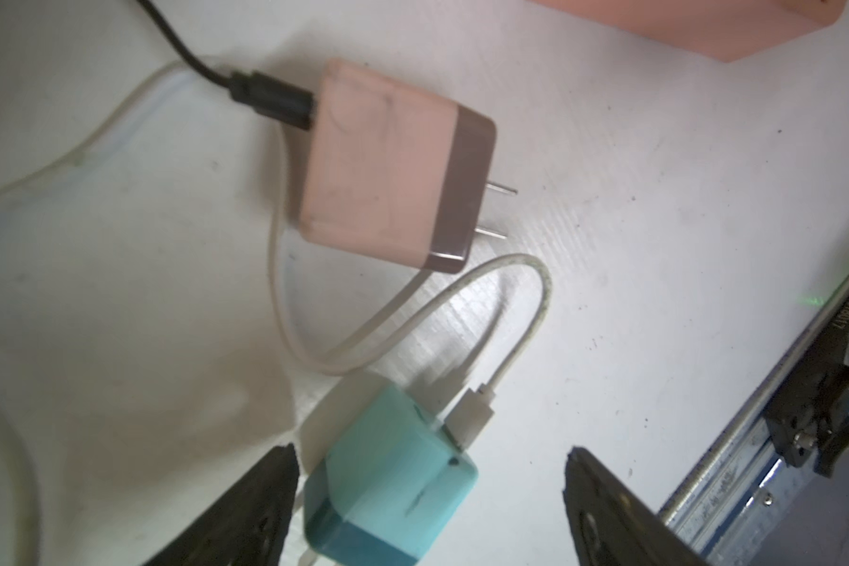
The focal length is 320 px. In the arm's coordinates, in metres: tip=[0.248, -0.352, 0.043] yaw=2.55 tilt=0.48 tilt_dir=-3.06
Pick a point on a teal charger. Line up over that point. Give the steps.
Teal charger: at (392, 481)
Going straight down, the gripper lands at: (423, 450)
Offset right in the picture ≈ -0.011 m
Offset up in the picture ≈ -0.007 m
Picture right, in the arm's axes = (cos(yaw), sin(yaw)) = (cos(2.55), sin(2.55)) = (-0.830, 0.558)
Picture up, in the arm's axes = (-sin(yaw), cos(yaw)) = (-0.558, -0.830)
Move = offset right × picture right + offset up × picture up = -0.011 × (-0.830, 0.558) + (-0.007) × (-0.558, -0.830) = (0.013, 0.000) m
Target = tip + move = (0.248, -0.352) + (0.013, 0.000) = (0.261, -0.352) m
Length of the move = √(0.013² + 0.000²) = 0.013 m
Already lined up (within 0.02 m)? 0.013 < 0.02, so yes
